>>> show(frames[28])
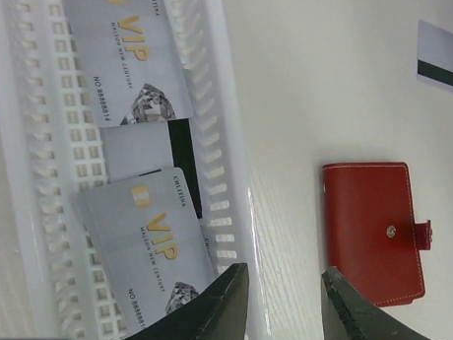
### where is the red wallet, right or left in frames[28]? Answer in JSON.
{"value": "right"}

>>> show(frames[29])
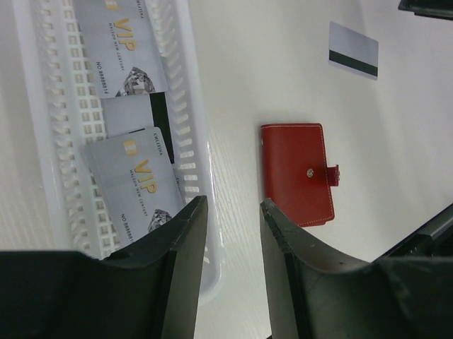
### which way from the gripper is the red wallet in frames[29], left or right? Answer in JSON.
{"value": "right"}

